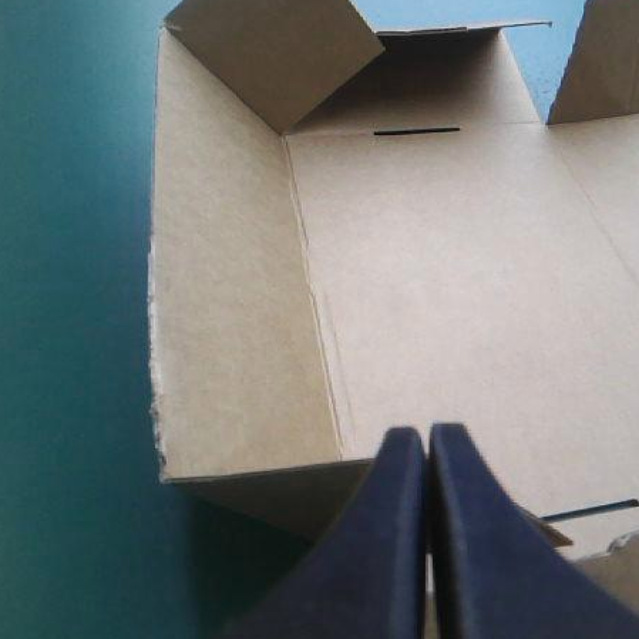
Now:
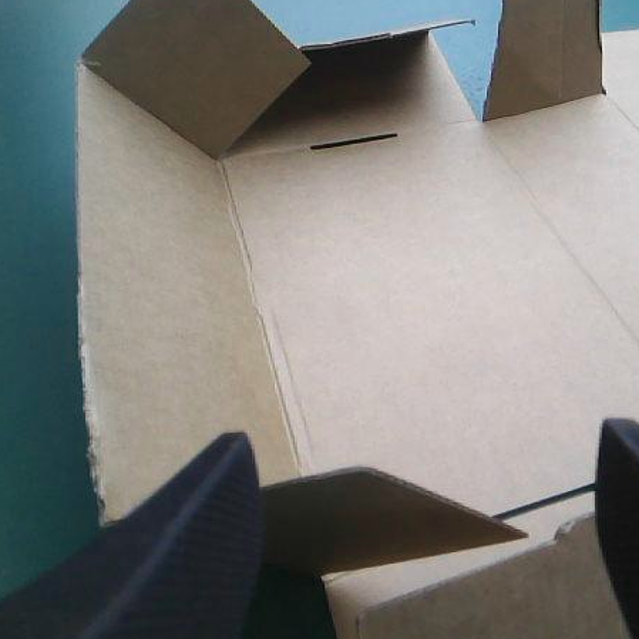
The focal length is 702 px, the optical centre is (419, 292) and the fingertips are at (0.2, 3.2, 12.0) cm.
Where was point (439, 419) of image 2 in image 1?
[482, 416]
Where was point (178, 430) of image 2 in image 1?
[234, 397]
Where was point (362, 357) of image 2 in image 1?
[409, 346]
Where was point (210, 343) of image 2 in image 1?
[266, 315]
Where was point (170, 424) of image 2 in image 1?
[226, 390]
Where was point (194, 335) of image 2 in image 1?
[252, 305]
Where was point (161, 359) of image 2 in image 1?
[222, 325]
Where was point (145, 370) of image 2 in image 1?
[207, 335]
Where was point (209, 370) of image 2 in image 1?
[265, 342]
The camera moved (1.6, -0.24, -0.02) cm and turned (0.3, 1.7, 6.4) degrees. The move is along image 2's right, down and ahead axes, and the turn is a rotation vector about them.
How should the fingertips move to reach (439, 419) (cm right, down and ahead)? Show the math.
In image 1: (482, 416)
Lens distortion: small
With the camera's turn undone = (482, 416) rotated by (-0.3, -1.7, -6.4) degrees = (475, 413)
Parallax in x = 475 - 439 = 36 px
Pixels from centre = 475 - 419 = 56 px
Depth = (focal length × move right - pixels from centre × move ahead) / parallax = (702 × 1.6 - 56 × (-0.02)) / 36 = (1123.2 - (-1.12)) / 36 = 1124.32 / 36 = 31.2 cm
Right of the camera = (x - centre x) × depth / focal length = (439 - 419) × 31.2 / 702 = 0.9 cm
Down from the camera = (y - centre y) × depth / focal length = (419 - 292) × 31.2 / 702 = 5.6 cm
From the fingertips = (right, down, depth) - fingertips = (0.9, 5.6, 31.2) - (0.2, 3.2, 12.0) = (0.7, 2.4, 19.2) cm
Is that point where the fingertips would close? no
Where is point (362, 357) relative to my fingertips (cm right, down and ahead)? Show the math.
In image 1: (409, 346)
Lens distortion: small
With the camera's turn undone = (409, 346) rotated by (-0.3, -1.7, -6.4) degrees = (394, 352)
Parallax in x = 394 - 362 = 32 px
Pixels from centre = 394 - 419 = -25 px
Depth = (focal length × move right - pixels from centre × move ahead) / parallax = (702 × 1.6 - (-25) × (-0.02)) / 32 = (1123.2 - 0.5) / 32 = 1122.7 / 32 = 35.1 cm
Right of the camera = (x - centre x) × depth / focal length = (362 - 419) × 35.1 / 702 = -2.9 cm
Down from the camera = (y - centre y) × depth / focal length = (357 - 292) × 35.1 / 702 = 3.2 cm
From the fingertips = (right, down, depth) - fingertips = (-2.9, 3.2, 35.1) - (0.2, 3.2, 12.0) = (-3.1, 0.0, 23.1) cm
Is that point where the fingertips would close? no
